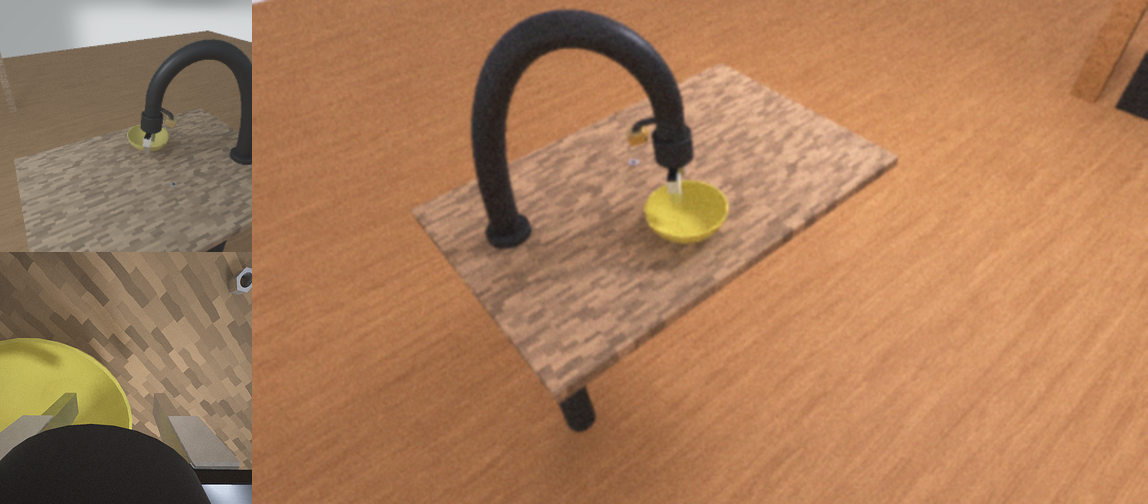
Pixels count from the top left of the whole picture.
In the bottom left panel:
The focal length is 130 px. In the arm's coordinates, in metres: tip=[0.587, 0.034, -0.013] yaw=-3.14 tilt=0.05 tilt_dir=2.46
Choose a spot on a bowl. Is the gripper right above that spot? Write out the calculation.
Bowl: pixel (55, 376)
Going straight down, the gripper lands at: (116, 394)
Offset right in the image: about -0.076 m
Offset up in the image: about 0.014 m
Image right, in the arm's axes = (cos(yaw), sin(yaw)) = (cos(-3.14), sin(-3.14)) = (-1.000, -0.002)
Image up, in the arm's axes = (-sin(yaw), cos(yaw)) = (0.002, -1.000)
Move = offset right * image right + offset up * image up = -0.076 * (-1.000, -0.002) + 0.014 * (0.002, -1.000) = (0.076, -0.014) m
Goal = tip + move = (0.587, 0.034) + (0.076, -0.014) = (0.663, 0.020) m
Distance to move = sqrt(0.076^2 + (-0.014)^2) = 0.077 m
Lined up (within 0.02 m)? 0.077 >= 0.02, so no
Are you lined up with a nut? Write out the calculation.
Nut: pixel (236, 282)
Going straight down, the gripper lands at: (116, 394)
Offset right in the image: about 0.122 m
Offset up in the image: about 0.115 m
Image right, in the arm's axes = (cos(yaw), sin(yaw)) = (cos(-3.14), sin(-3.14)) = (-1.000, -0.002)
Image up, in the arm's axes = (-sin(yaw), cos(yaw)) = (0.002, -1.000)
Move = offset right * image right + offset up * image up = 0.122 * (-1.000, -0.002) + 0.115 * (0.002, -1.000) = (-0.122, -0.115) m
Goal = tip + move = (0.587, 0.034) + (-0.122, -0.115) = (0.465, -0.081) m
Distance to move = sqrt((-0.122)^2 + (-0.115)^2) = 0.168 m
Lined up (within 0.02 m)? 0.168 >= 0.02, so no
